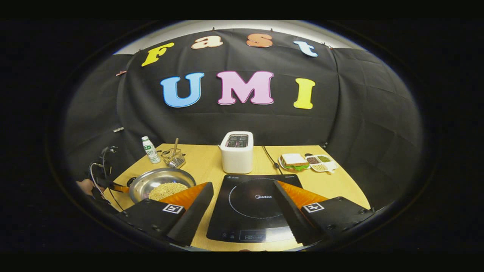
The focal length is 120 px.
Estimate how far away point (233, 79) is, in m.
0.579
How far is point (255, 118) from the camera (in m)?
0.718
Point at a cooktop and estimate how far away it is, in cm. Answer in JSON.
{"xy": [247, 220], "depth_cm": 21.9}
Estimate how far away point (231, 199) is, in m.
0.297
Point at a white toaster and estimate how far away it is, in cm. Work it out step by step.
Position in the image: (237, 142)
Endpoints: (221, 152), (252, 152)
Apparent span = 252 - 221 = 31 px
Actual span ≈ 11.2 cm
Distance = focal length × actual span / apparent span = 120 × 11.2 / 31 = 43.4 cm
